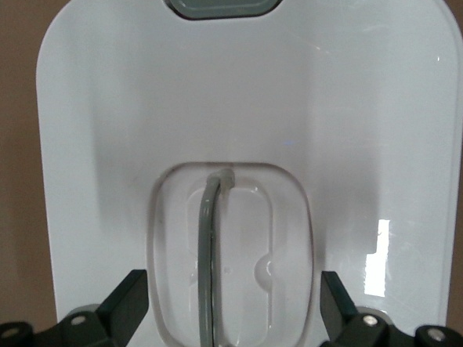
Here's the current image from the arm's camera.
- jaws-to-thin grey handle translation: Left: 1 cm, then up: 6 cm, then forward: 0 cm.
